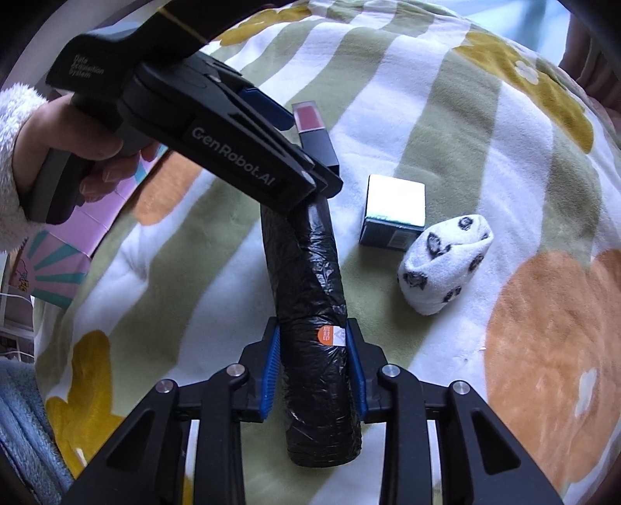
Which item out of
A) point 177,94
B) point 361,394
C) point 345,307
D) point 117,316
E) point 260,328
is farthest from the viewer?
point 117,316

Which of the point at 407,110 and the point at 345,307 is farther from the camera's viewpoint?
the point at 407,110

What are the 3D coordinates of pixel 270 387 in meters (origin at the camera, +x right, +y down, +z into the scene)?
(-0.015, 0.045, 0.078)

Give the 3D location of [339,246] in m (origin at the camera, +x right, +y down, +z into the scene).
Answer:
(0.020, -0.013, 0.161)

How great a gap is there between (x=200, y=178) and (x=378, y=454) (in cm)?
26.6

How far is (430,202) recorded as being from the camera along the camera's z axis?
0.156 metres

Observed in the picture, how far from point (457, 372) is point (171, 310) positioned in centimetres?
21.0

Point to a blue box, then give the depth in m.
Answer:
(394, 210), 0.130 m

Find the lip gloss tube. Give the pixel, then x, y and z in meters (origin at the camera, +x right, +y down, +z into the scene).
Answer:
[311,121], at (0.000, -0.106, 0.152)

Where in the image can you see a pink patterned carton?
[58,256]

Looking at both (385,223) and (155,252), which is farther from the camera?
(155,252)

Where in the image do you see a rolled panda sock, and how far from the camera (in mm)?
(446, 264), 107 mm

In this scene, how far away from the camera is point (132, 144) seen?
83 millimetres

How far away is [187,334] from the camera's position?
0.154 meters

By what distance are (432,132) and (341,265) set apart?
0.147 meters

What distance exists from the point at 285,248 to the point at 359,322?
0.066 metres

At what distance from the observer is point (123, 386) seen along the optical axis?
0.428ft

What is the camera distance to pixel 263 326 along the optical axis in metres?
0.146

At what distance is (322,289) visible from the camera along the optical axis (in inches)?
4.25

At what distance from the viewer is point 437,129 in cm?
16.5

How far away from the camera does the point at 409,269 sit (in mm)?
114
